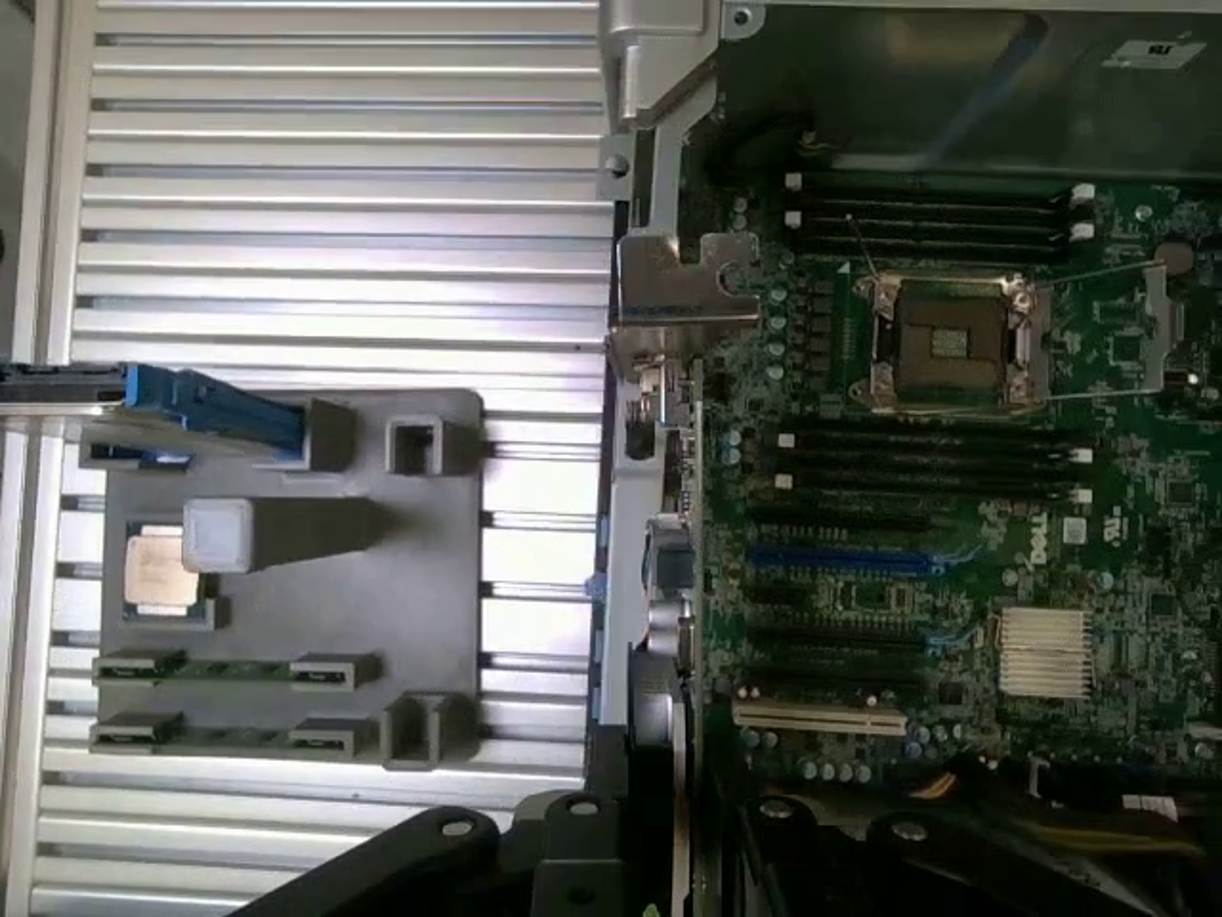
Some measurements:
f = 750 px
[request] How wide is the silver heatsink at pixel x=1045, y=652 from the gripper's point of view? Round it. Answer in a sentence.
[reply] That'd be about 0.05 metres.
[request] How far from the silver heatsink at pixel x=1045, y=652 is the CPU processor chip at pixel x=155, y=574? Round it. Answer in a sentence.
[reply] They're about 0.47 metres apart.
